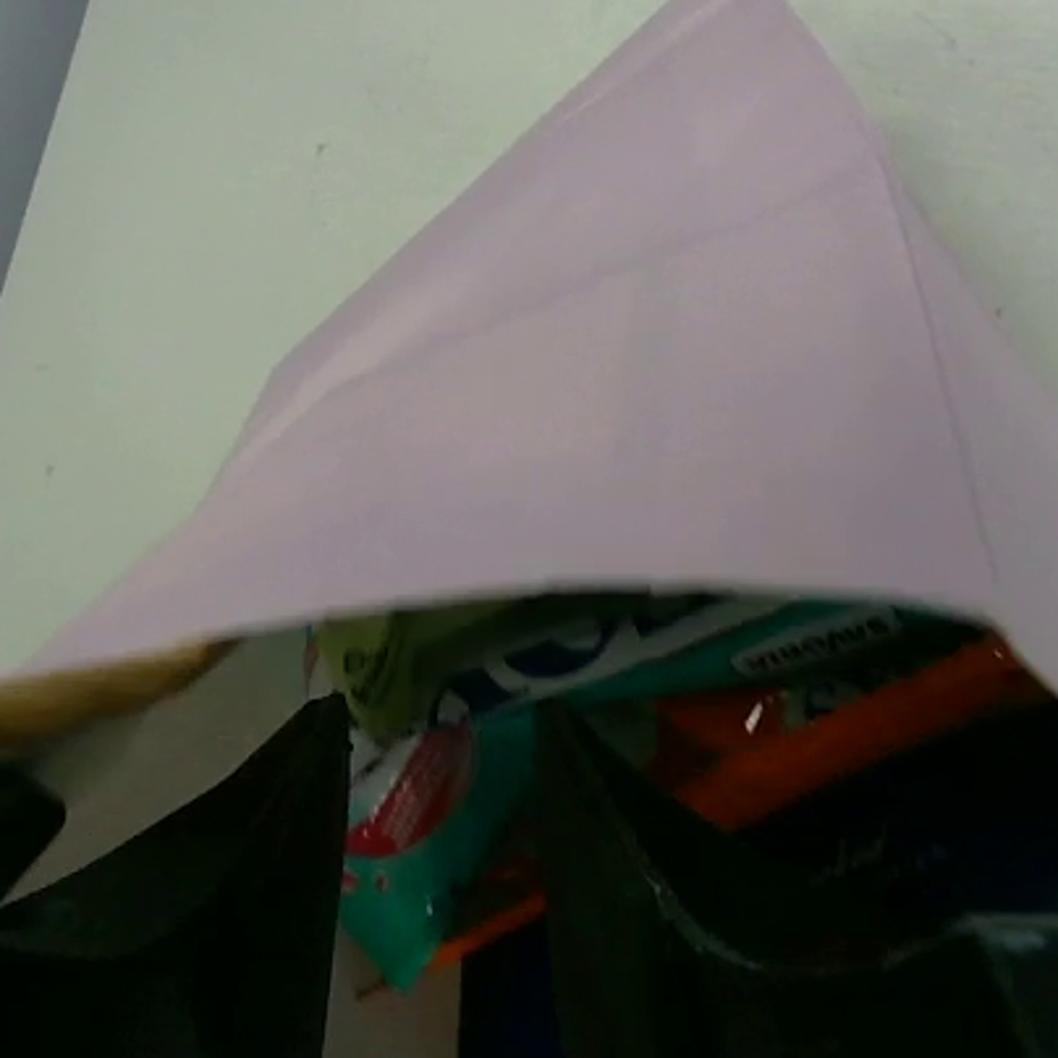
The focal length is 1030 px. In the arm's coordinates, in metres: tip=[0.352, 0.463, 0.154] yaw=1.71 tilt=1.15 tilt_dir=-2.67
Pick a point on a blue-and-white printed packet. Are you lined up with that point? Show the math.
Blue-and-white printed packet: pixel (556, 648)
Spot straight below the gripper: (511, 728)
Offset right in the picture ≈ 0.011 m
Offset up in the picture ≈ 0.012 m
Picture right, in the arm's axes = (cos(yaw), sin(yaw)) = (cos(1.71), sin(1.71)) = (-0.139, 0.990)
Picture up, in the arm's axes = (-sin(yaw), cos(yaw)) = (-0.990, -0.139)
Move = offset right * picture right + offset up * picture up = 0.011 * (-0.139, 0.990) + 0.012 * (-0.990, -0.139) = (-0.013, 0.009) m
Goal = tip + move = (0.352, 0.463) + (-0.013, 0.009) = (0.339, 0.472) m
Length of the move = sqrt((-0.013)^2 + 0.009^2) = 0.016 m
Lined up (within 0.02 m)? 0.016 < 0.02, so yes
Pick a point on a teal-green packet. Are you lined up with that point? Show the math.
Teal-green packet: pixel (441, 860)
Spot straight below the gripper: (511, 728)
Offset right in the picture ≈ -0.015 m
Offset up in the picture ≈ -0.022 m
Picture right, in the arm's axes = (cos(yaw), sin(yaw)) = (cos(1.71), sin(1.71)) = (-0.139, 0.990)
Picture up, in the arm's axes = (-sin(yaw), cos(yaw)) = (-0.990, -0.139)
Move = offset right * picture right + offset up * picture up = -0.015 * (-0.139, 0.990) + (-0.022) * (-0.990, -0.139) = (0.024, -0.012) m
Goal = tip + move = (0.352, 0.463) + (0.024, -0.012) = (0.376, 0.451) m
Length of the move = sqrt(0.024^2 + (-0.012)^2) = 0.027 m
Lined up (within 0.02 m)? 0.027 >= 0.02, so no
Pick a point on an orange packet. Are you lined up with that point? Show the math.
Orange packet: pixel (849, 713)
Spot straight below the gripper: (511, 728)
Offset right in the picture ≈ 0.052 m
Offset up in the picture ≈ 0.001 m
Picture right, in the arm's axes = (cos(yaw), sin(yaw)) = (cos(1.71), sin(1.71)) = (-0.139, 0.990)
Picture up, in the arm's axes = (-sin(yaw), cos(yaw)) = (-0.990, -0.139)
Move = offset right * picture right + offset up * picture up = 0.052 * (-0.139, 0.990) + 0.001 * (-0.990, -0.139) = (-0.008, 0.051) m
Goal = tip + move = (0.352, 0.463) + (-0.008, 0.051) = (0.344, 0.514) m
Length of the move = sqrt((-0.008)^2 + 0.051^2) = 0.052 m
Lined up (within 0.02 m)? 0.052 >= 0.02, so no
